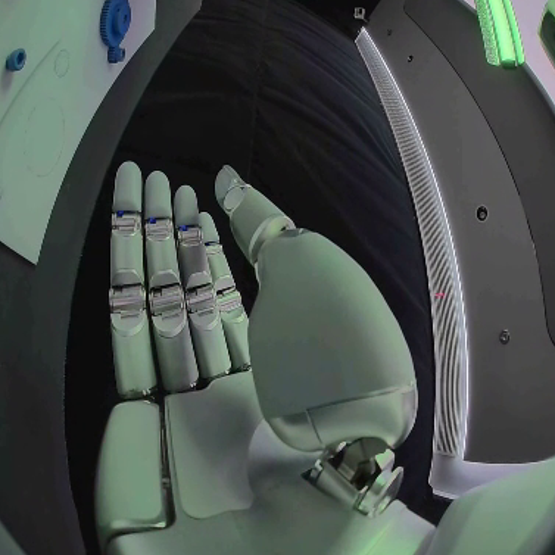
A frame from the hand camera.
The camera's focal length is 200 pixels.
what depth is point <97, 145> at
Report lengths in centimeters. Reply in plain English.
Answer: Somewhere near 19.1 centimetres.
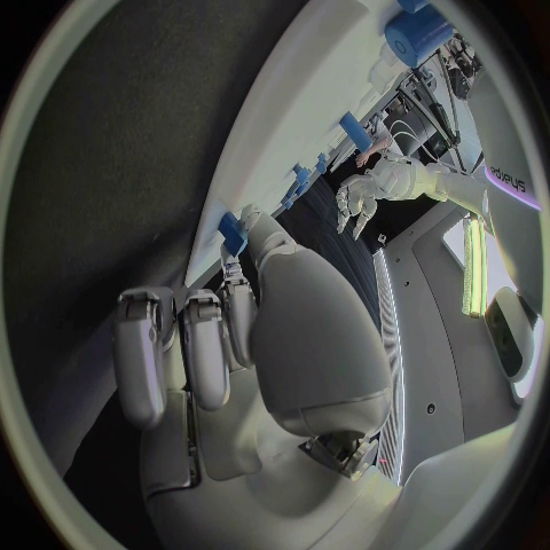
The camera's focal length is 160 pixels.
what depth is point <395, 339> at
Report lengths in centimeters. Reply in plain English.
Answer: Somewhere near 139.2 centimetres.
